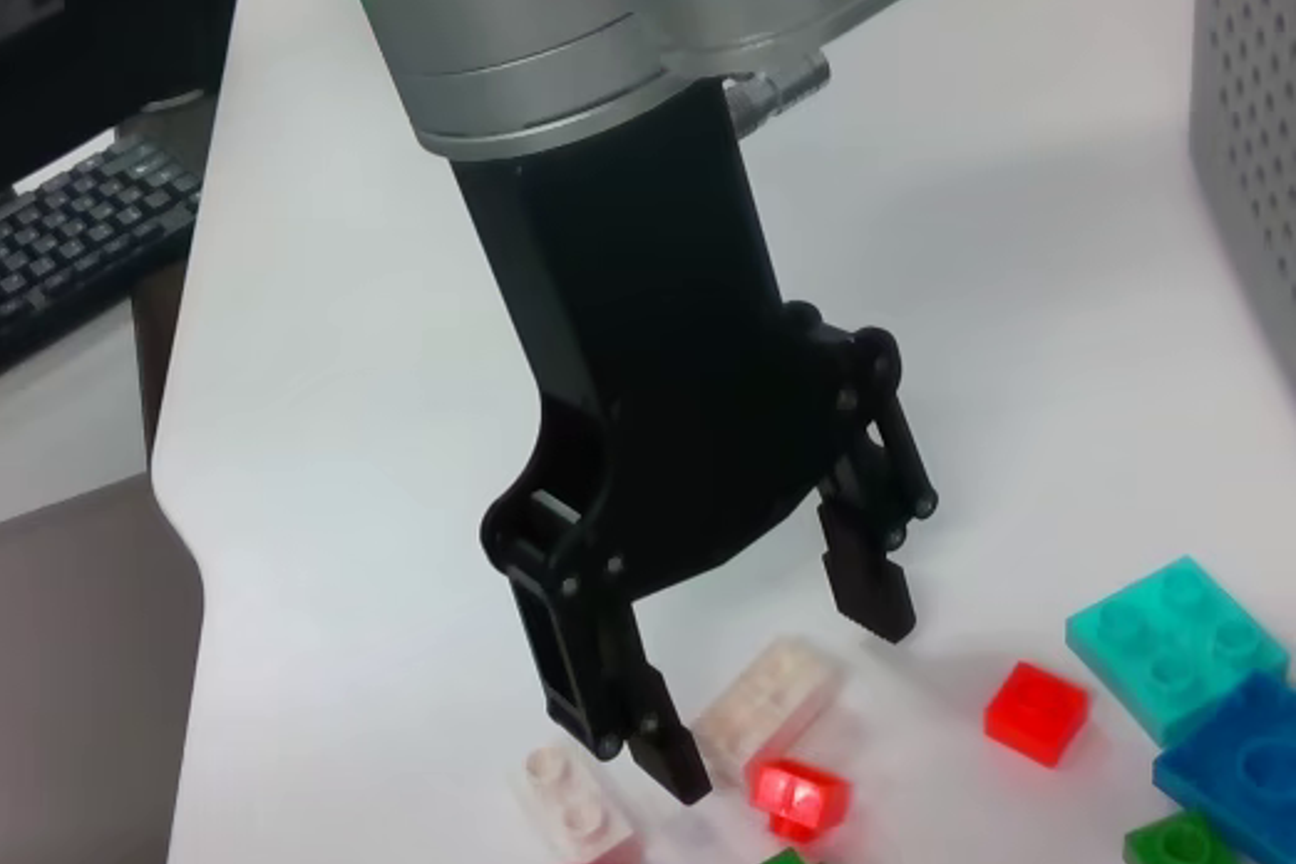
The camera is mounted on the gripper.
(1) will need to grip the red block at 800,798, how wide is it
Solution: 2.1 centimetres
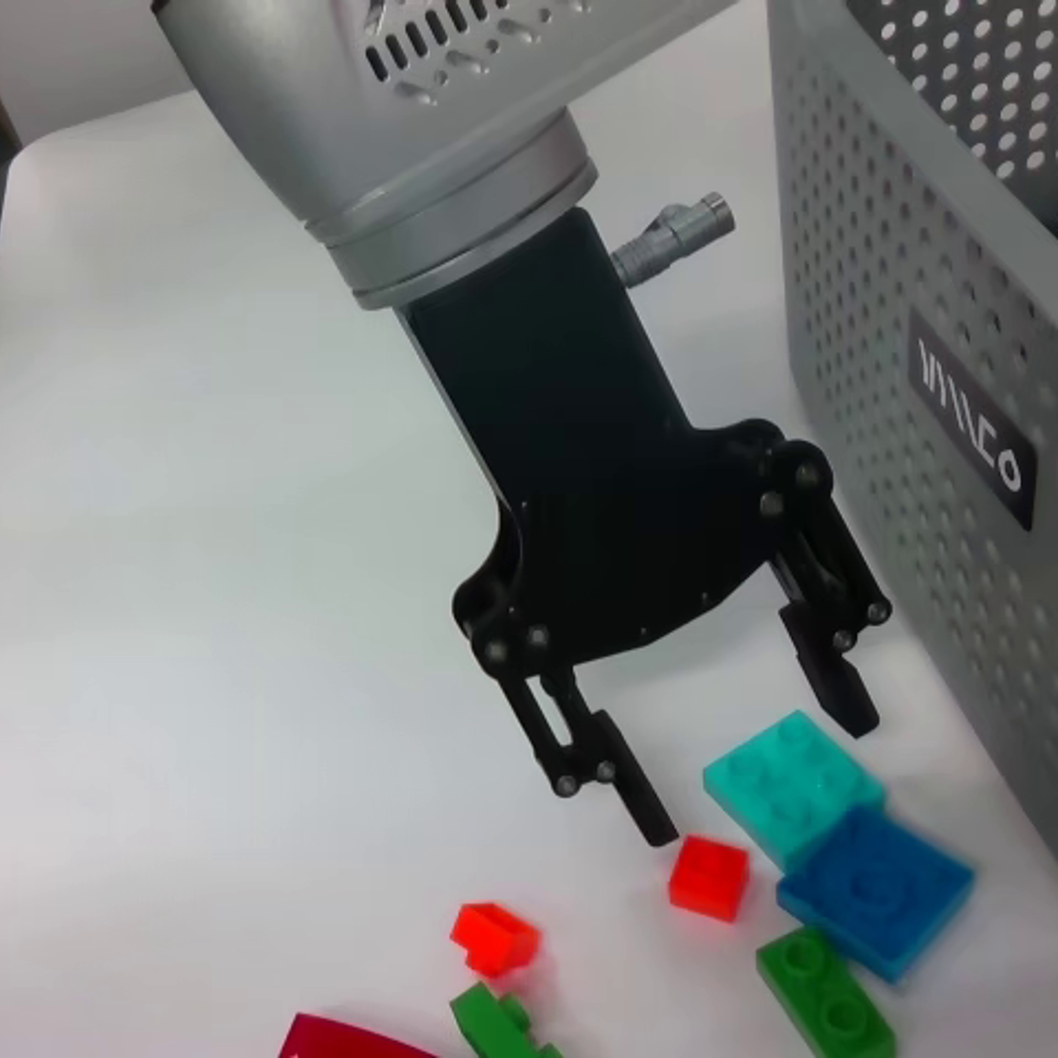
(2) will need to grip the turquoise block at 790,790, how wide is it
Solution: 3.2 centimetres
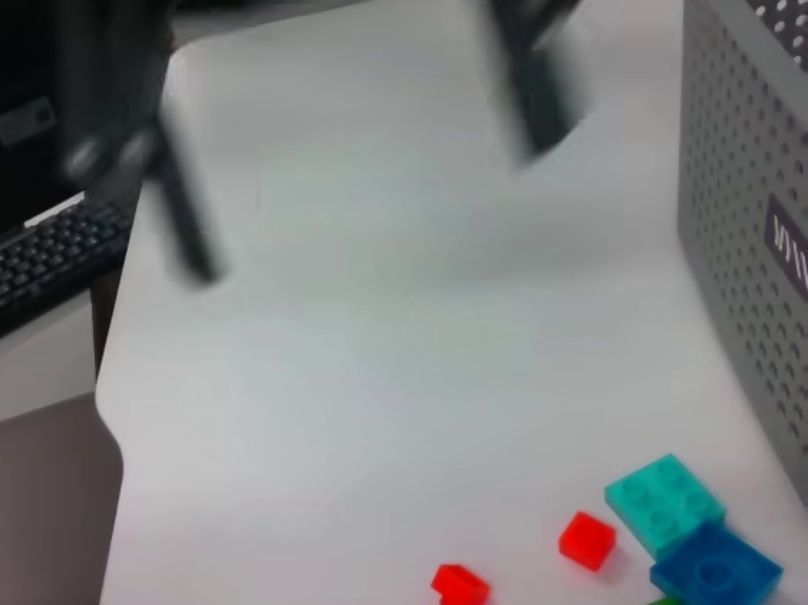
(3) will need to grip the teal block at 665,495, how wide is it
Solution: 3.2 centimetres
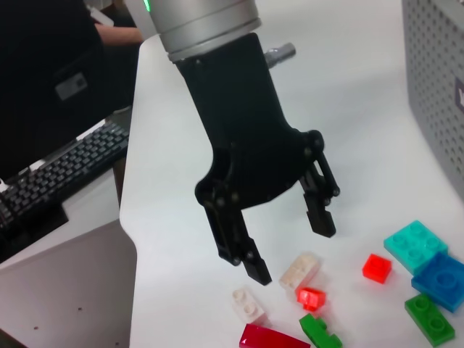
(4) will need to grip the white block at 299,270, how wide is it
Solution: 1.7 centimetres
